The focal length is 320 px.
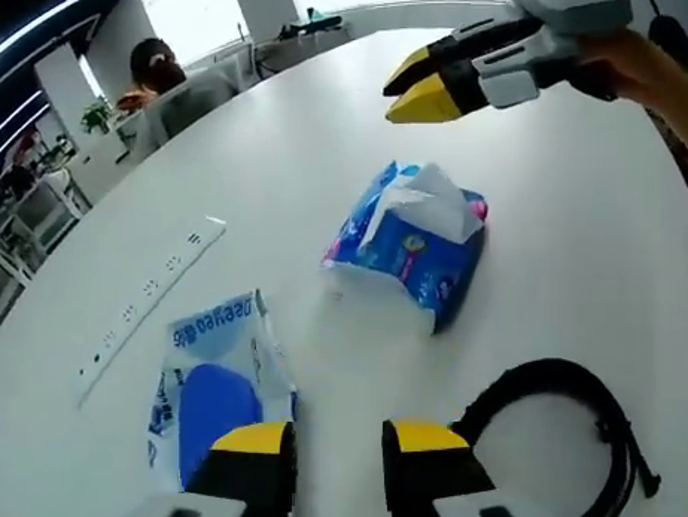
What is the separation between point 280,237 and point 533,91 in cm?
26.9

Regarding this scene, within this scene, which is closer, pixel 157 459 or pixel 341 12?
pixel 157 459

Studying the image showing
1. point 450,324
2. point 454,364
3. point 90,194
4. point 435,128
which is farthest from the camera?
point 90,194

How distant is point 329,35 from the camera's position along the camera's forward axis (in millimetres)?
1818

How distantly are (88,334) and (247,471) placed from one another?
0.397 metres

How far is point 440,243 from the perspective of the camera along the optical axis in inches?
8.36

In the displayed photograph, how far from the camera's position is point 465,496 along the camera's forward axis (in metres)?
0.057

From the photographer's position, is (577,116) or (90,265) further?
(90,265)

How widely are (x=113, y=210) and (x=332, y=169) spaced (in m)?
0.529

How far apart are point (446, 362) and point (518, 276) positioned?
0.096 m

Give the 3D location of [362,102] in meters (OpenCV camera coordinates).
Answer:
(0.035, -0.304, 0.558)

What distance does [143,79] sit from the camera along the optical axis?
3.071 feet

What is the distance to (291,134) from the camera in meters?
0.520

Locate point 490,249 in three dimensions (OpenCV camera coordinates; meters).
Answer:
(0.126, -0.009, 0.250)

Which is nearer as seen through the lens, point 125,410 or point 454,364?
point 454,364

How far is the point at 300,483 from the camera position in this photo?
0.161m

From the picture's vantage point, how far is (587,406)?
14.2cm

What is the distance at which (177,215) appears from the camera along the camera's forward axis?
0.434m

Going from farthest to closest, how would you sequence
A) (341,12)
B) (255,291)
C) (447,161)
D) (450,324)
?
(341,12) > (447,161) > (255,291) > (450,324)

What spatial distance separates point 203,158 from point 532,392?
64.3cm

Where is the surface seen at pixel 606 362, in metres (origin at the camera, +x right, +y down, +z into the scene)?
(0.186, 0.070, 0.155)

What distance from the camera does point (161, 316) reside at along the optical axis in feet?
0.963

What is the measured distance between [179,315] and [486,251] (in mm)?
300
